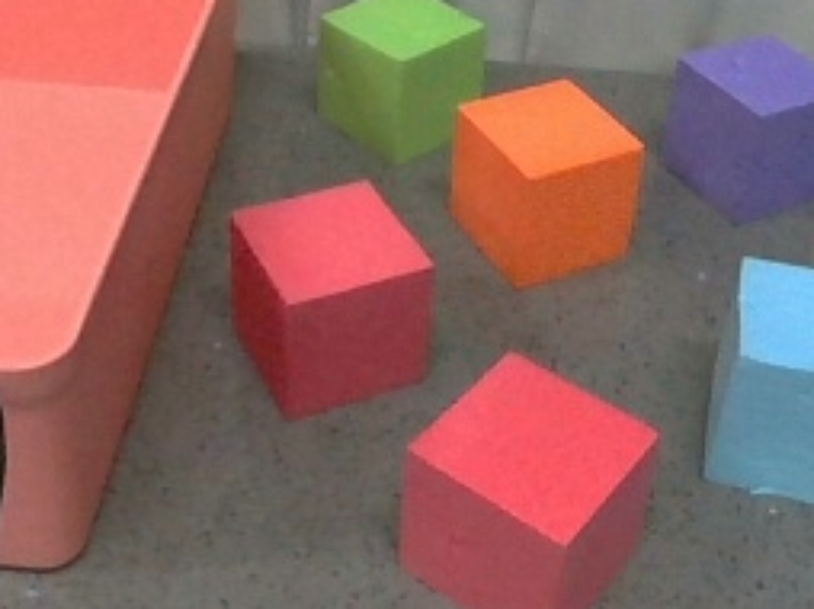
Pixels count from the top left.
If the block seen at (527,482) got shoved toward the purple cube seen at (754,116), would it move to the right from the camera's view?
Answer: Yes.
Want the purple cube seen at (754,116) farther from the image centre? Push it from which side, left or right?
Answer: Left.
